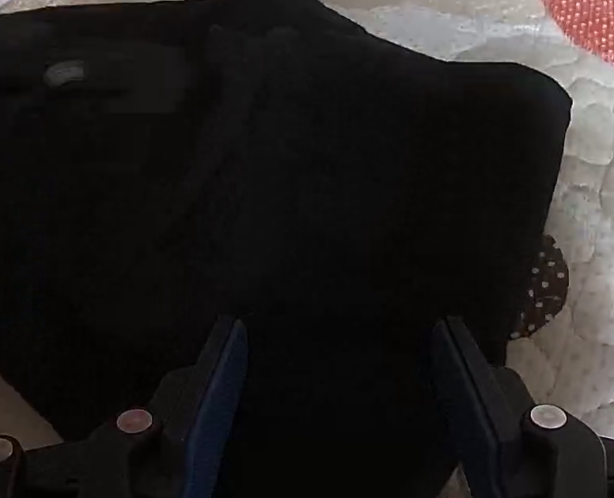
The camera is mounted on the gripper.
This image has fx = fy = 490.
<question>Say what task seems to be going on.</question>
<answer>handling or folding a garment</answer>
<question>distance from camera to the spot at x=285, y=149? Reply in plain English.</question>
<answer>It's roughly 16.0 centimetres from the lens.</answer>
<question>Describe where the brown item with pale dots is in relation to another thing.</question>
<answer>The brown dotted item is partly under the right edge of the black cloth.</answer>
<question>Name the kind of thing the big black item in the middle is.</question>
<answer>a piece of dark cloth, likely clothing</answer>
<question>What's the straight distance from the spot at x=285, y=149 over to the spot at x=103, y=390? Reply in plain English.</question>
<answer>Close to 9.7 centimetres.</answer>
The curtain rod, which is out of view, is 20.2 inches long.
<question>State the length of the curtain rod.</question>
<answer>The curtain rod is 20.2 inches long.</answer>
